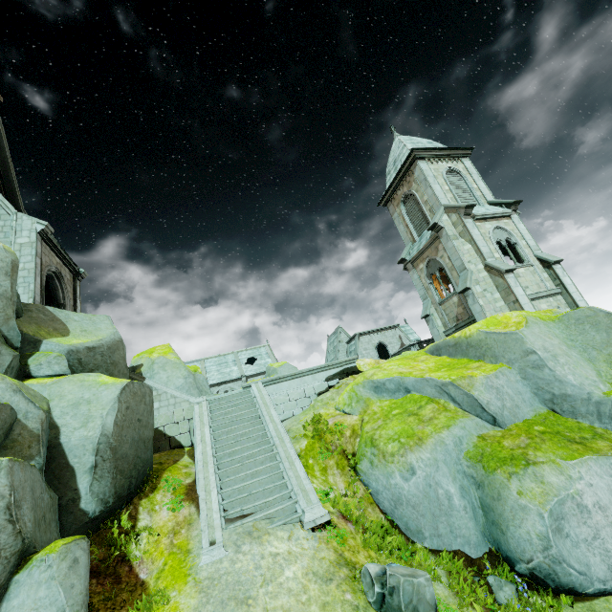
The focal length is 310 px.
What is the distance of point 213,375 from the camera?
5044 centimetres

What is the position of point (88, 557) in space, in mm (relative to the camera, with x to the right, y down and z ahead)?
(-4032, 4670, 5672)

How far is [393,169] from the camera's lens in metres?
25.9

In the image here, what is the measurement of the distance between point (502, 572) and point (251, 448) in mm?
7647

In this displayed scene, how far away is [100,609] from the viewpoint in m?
6.04

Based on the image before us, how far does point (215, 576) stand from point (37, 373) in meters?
7.23

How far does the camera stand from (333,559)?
711 cm

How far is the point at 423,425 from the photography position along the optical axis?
32.8ft

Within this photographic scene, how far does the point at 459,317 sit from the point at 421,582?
56.1ft

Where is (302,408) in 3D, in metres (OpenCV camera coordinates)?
(-0.16, 4.83, 14.39)

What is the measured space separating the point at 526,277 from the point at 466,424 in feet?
44.2

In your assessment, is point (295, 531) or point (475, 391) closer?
point (295, 531)

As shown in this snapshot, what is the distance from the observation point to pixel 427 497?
8500 millimetres

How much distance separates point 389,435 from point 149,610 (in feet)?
24.1

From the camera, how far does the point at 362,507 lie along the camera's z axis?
9.16 metres

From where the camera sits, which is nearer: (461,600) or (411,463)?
(461,600)

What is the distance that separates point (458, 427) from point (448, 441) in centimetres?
66

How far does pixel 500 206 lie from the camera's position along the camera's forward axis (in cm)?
2145

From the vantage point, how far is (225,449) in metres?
10.9

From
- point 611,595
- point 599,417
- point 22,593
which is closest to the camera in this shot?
point 22,593

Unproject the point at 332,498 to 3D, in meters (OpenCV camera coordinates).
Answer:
(0.79, 5.80, 9.22)

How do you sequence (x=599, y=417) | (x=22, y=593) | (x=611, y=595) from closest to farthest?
(x=22, y=593) < (x=611, y=595) < (x=599, y=417)

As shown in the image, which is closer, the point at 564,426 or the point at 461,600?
the point at 461,600
